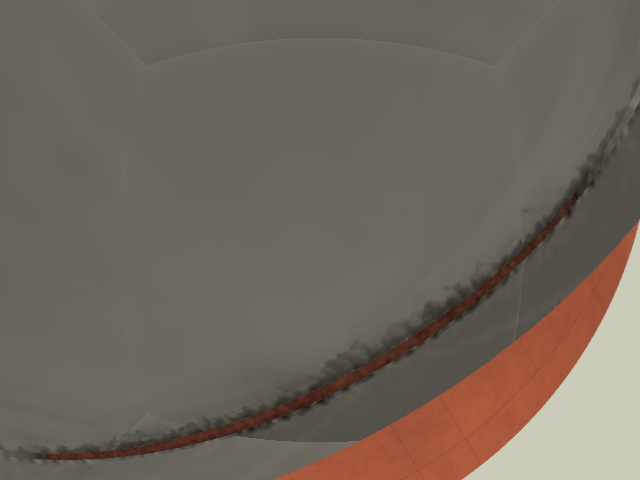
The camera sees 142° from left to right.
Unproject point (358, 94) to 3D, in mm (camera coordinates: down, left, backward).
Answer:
(-53, -14, -83)

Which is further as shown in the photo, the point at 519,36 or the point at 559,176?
the point at 559,176

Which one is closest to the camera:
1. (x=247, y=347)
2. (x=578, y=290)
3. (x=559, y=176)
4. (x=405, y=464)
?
(x=247, y=347)

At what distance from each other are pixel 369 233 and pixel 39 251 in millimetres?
181

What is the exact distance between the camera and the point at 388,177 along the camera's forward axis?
0.130m

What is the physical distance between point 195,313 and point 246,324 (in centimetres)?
5.4

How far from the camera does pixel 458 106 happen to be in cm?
10.9

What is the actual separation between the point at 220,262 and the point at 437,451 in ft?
6.245

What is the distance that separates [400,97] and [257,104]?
0.194ft

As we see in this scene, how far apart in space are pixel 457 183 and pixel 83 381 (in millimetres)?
375

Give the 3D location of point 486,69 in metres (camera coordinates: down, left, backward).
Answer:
(-0.090, -0.088, -0.095)

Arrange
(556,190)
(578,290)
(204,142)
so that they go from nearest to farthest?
1. (204,142)
2. (556,190)
3. (578,290)

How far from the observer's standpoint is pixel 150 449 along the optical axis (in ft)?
4.136

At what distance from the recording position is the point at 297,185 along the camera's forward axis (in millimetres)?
106

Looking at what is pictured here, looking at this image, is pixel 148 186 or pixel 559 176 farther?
pixel 559 176

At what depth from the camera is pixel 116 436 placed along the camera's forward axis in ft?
1.620

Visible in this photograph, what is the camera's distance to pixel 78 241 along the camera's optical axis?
2.67 inches

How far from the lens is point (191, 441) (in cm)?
132.7

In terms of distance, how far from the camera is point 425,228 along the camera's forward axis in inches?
8.25

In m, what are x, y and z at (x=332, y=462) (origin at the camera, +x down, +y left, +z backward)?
(1.432, -0.080, -1.221)

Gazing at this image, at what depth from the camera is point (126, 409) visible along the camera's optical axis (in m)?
0.259

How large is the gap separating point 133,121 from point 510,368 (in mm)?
2166

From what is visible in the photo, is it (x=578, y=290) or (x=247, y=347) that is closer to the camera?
(x=247, y=347)
